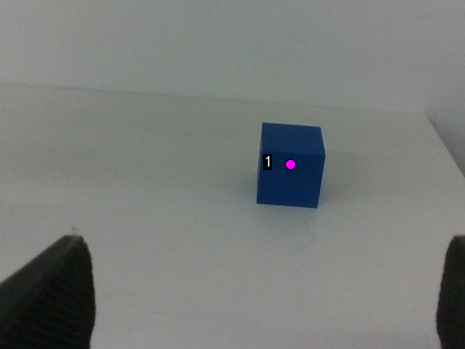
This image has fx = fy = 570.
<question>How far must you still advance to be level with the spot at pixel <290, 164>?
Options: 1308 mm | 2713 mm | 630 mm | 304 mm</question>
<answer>304 mm</answer>
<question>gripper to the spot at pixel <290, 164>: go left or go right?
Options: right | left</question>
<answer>right</answer>
